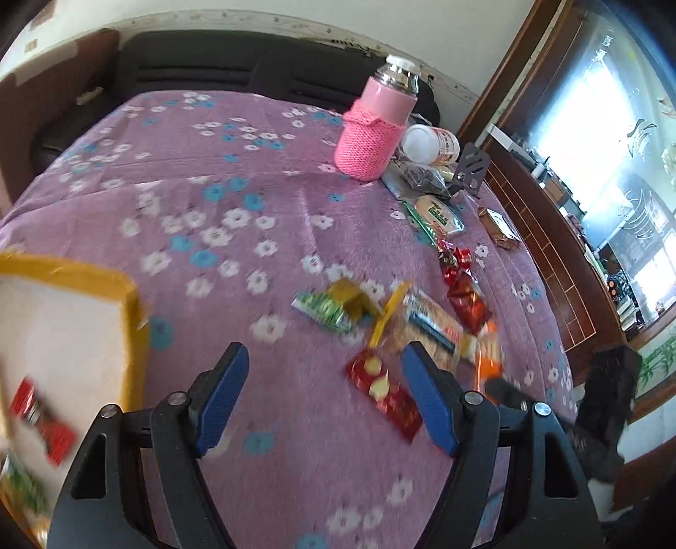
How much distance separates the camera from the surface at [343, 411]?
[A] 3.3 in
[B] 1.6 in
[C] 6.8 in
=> [C] 6.8 in
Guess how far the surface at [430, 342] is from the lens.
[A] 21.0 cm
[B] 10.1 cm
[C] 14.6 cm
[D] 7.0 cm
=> [A] 21.0 cm
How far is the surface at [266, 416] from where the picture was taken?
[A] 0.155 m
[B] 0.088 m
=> [A] 0.155 m
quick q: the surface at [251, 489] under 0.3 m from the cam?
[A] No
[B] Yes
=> [B] Yes
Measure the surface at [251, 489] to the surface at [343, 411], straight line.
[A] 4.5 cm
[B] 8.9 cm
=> [B] 8.9 cm
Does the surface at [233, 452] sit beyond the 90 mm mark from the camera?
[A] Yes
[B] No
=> [A] Yes
